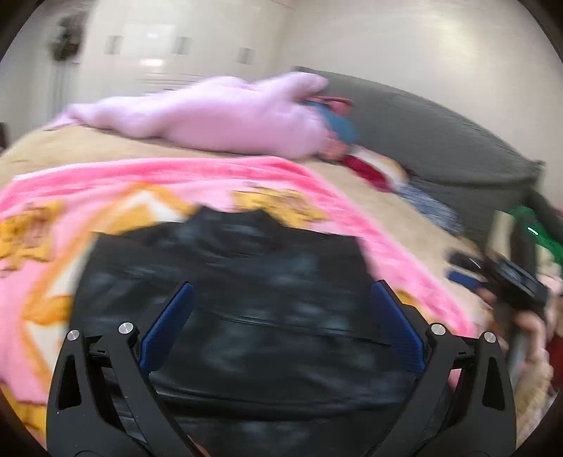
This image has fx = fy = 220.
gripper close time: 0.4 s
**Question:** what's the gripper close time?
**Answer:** The gripper close time is 0.4 s.

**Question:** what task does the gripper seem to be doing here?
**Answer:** It looks like it's handling or folding the shiny black item on the bed.

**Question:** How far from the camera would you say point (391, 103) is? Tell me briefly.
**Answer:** Maybe 114.7 centimetres.

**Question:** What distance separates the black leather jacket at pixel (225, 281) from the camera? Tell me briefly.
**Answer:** Approximately 25.3 centimetres.

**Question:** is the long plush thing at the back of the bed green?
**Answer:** no, it's pale pink/lilac

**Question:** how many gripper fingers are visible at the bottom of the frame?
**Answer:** There are two gripper fingers.

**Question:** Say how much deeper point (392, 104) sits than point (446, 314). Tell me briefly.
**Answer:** By about 83.0 centimetres.

